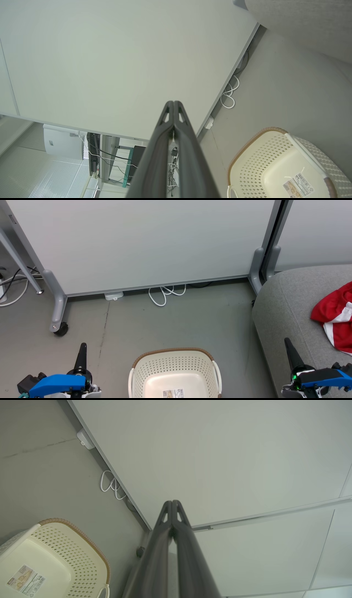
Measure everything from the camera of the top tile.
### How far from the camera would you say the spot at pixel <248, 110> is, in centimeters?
67.2

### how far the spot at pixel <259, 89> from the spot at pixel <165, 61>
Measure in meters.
0.486

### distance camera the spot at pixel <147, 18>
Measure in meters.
0.588

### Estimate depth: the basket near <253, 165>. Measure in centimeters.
48.5

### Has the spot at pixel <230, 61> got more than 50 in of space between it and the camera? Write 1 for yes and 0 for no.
0

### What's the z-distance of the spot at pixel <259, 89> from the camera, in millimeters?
635

